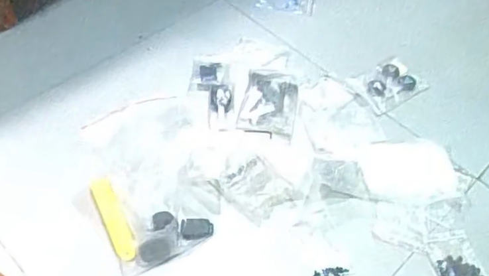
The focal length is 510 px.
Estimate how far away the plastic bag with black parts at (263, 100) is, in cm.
86.5
